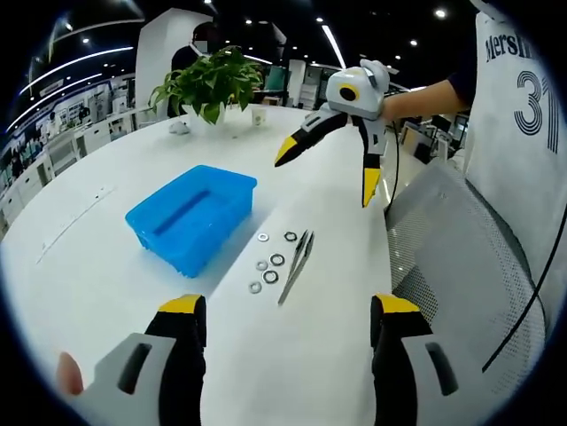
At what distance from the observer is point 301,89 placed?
547.4 centimetres

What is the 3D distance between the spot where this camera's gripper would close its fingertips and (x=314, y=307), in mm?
84

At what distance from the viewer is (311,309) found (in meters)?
0.18

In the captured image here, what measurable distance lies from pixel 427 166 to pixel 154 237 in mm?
449

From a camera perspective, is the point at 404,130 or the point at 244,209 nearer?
the point at 244,209

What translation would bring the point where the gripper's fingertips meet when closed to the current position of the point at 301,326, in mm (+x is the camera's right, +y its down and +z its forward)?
(11, 53, 50)

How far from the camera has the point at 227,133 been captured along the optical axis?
2.120ft

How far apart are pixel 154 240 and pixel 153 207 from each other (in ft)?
0.29

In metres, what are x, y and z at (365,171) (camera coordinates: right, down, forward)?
(0.096, -0.053, 0.214)

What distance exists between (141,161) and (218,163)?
263mm

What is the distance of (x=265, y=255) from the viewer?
23.3 centimetres

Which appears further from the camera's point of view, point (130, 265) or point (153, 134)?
point (153, 134)

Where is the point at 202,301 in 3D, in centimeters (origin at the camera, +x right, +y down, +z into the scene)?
(-5.3, 5.3, 9.8)

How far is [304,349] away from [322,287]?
0.08 m

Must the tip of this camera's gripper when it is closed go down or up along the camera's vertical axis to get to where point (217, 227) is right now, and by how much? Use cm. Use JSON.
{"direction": "up", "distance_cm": 4.4}

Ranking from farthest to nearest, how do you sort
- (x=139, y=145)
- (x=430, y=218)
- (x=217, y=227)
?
(x=139, y=145) → (x=430, y=218) → (x=217, y=227)

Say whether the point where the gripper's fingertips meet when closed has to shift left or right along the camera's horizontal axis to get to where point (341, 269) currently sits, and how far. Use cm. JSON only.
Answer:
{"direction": "right", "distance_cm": 6.6}

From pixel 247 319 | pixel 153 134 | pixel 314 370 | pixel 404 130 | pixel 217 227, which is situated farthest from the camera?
pixel 404 130

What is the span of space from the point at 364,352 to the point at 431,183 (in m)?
0.30

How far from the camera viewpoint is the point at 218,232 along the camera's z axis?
0.21m

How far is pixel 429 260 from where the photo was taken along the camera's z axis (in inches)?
8.46

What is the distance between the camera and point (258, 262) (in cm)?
22.3

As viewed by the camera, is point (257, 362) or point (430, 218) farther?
point (430, 218)

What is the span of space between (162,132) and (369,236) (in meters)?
0.90

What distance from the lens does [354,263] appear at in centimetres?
24.0

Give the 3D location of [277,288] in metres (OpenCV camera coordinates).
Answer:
(-0.011, 0.082, 0.198)

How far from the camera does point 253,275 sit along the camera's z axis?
207 mm
